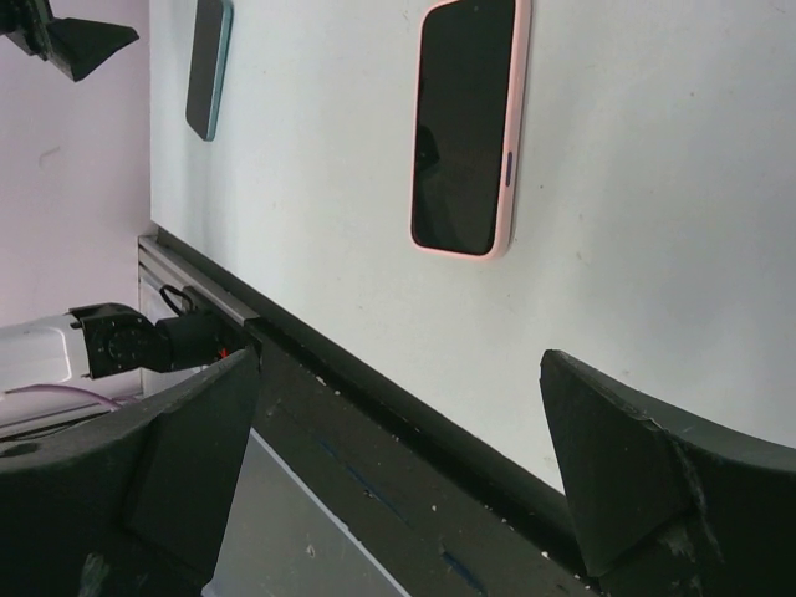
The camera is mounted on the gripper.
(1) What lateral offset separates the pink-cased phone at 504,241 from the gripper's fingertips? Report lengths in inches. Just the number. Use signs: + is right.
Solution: 2.3
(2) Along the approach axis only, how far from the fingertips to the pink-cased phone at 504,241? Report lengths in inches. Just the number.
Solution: 4.9
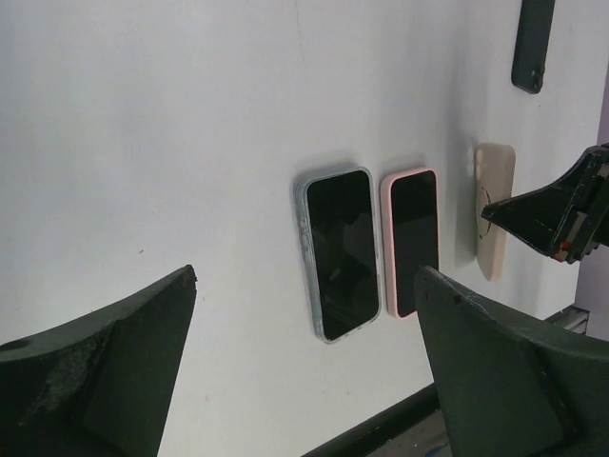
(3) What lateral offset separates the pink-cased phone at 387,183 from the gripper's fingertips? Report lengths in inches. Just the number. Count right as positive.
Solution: 3.0
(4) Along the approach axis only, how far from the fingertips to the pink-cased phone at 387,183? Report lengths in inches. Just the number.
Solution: 6.8
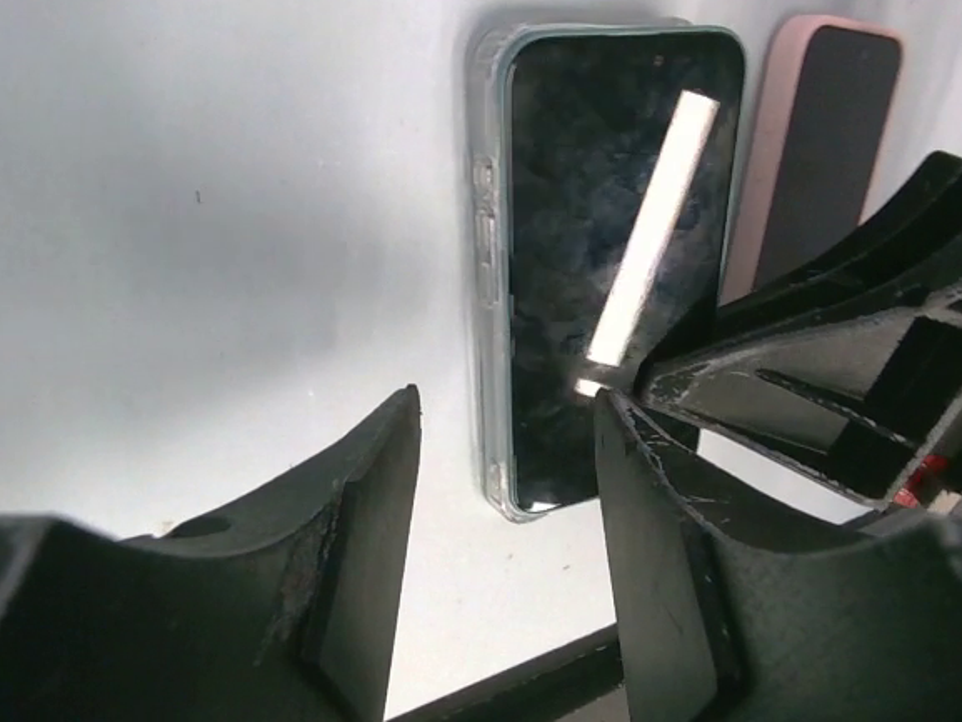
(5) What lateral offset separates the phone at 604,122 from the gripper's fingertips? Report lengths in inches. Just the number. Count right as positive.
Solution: 1.0
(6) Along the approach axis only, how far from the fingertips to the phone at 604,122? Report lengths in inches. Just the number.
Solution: 2.6
